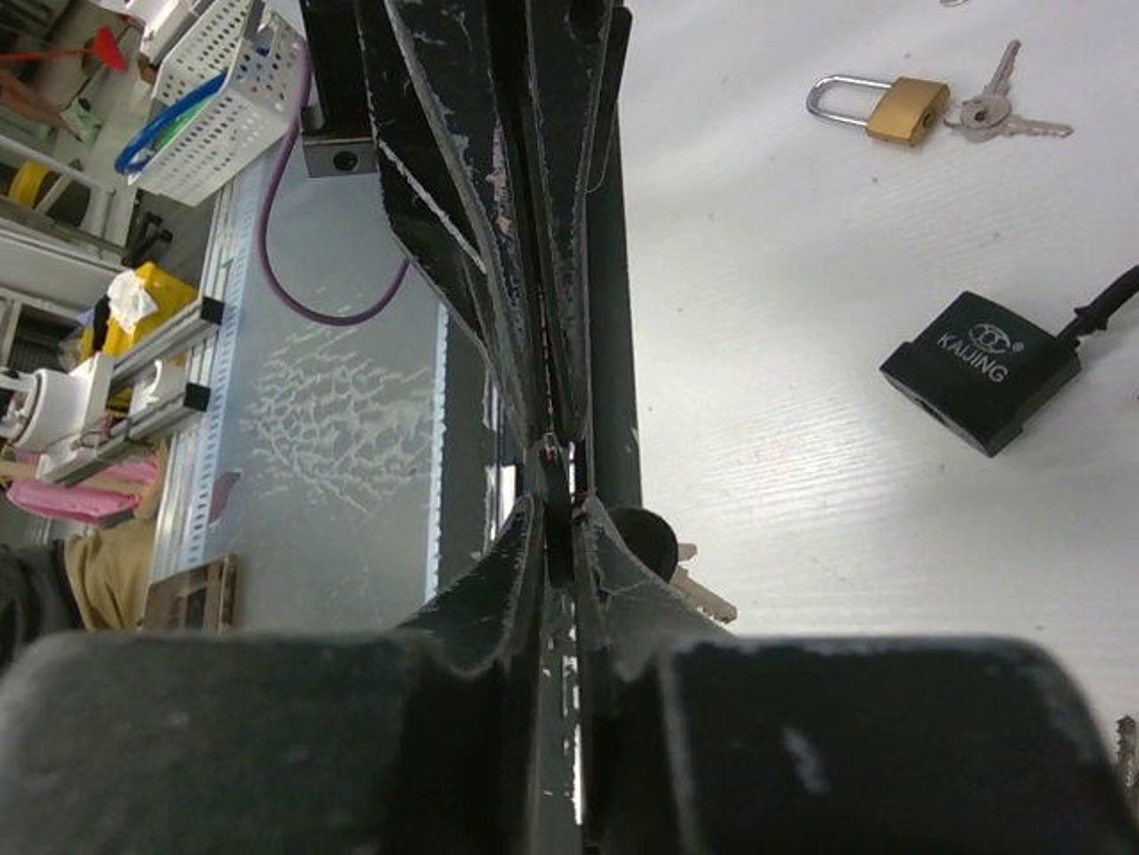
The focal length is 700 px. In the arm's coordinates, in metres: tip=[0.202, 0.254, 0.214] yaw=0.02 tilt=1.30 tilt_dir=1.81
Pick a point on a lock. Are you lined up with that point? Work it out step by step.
Lock: pixel (912, 105)
Spot straight below the gripper: (848, 591)
Error right in the picture ≈ 0.063 m
Error up in the picture ≈ 0.220 m
Picture right, in the arm's axes = (cos(yaw), sin(yaw)) = (cos(0.02), sin(0.02)) = (1.000, 0.020)
Picture up, in the arm's axes = (-sin(yaw), cos(yaw)) = (-0.020, 1.000)
Move = error right × picture right + error up × picture up = 0.063 × (1.000, 0.020) + 0.220 × (-0.020, 1.000) = (0.059, 0.221) m
Target = tip + move = (0.202, 0.254) + (0.059, 0.221) = (0.261, 0.475) m
Length of the move = √(0.059² + 0.221²) = 0.229 m
Lined up (within 0.02 m)? 0.229 ≥ 0.02, so no
